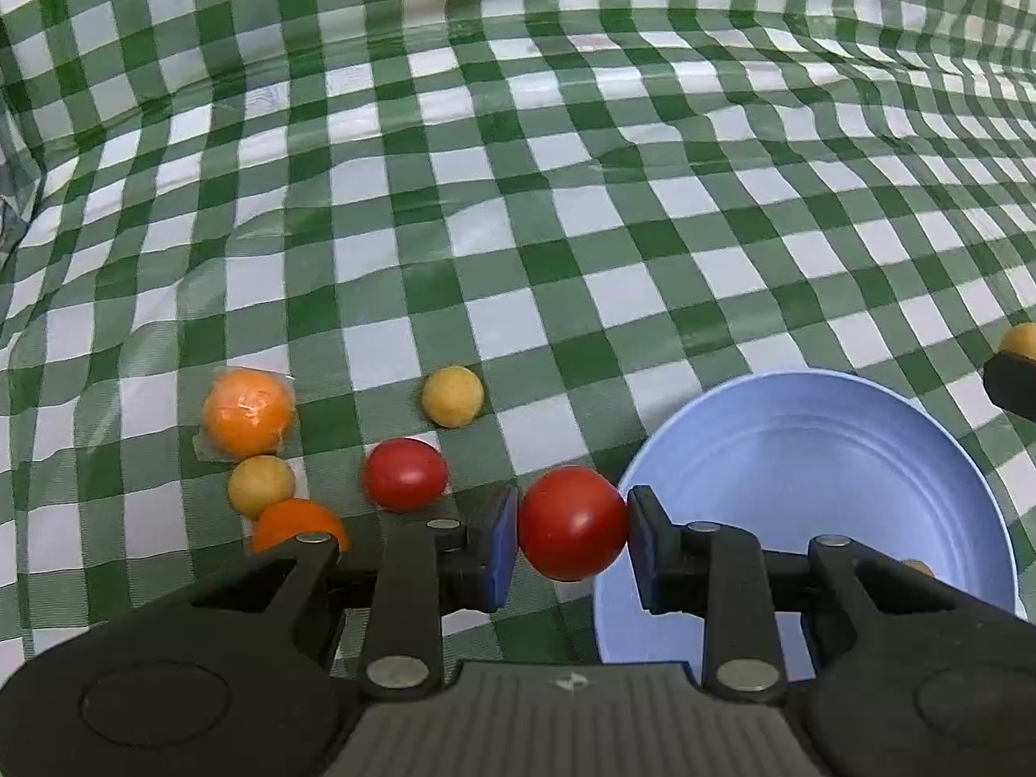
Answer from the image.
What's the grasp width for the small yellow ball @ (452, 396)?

2.6 centimeters

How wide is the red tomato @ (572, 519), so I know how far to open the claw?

2.8 centimeters

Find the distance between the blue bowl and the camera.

25.5 centimeters

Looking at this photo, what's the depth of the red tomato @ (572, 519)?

13.9 centimeters

